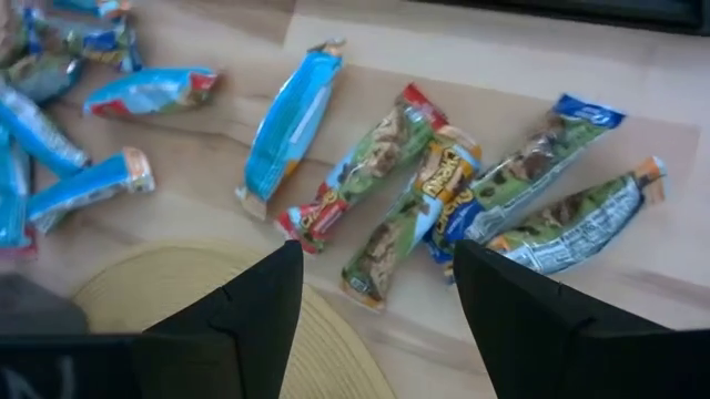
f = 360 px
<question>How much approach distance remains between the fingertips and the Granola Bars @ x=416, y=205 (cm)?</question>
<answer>That'd be 11.0 centimetres.</answer>
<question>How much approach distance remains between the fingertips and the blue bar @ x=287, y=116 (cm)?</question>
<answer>That'd be 15.4 centimetres.</answer>
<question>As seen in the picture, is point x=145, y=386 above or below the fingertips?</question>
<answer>In the picture, point x=145, y=386 is below the fingertips.</answer>
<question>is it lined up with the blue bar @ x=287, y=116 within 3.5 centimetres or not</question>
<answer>no</answer>
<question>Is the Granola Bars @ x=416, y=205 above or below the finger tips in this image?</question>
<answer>In the image, the Granola Bars @ x=416, y=205 is above the finger tips.</answer>
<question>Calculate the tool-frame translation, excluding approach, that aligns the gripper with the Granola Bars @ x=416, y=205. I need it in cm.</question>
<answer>Move the gripper 2.8 centimetres right and 2.7 centimetres down.</answer>
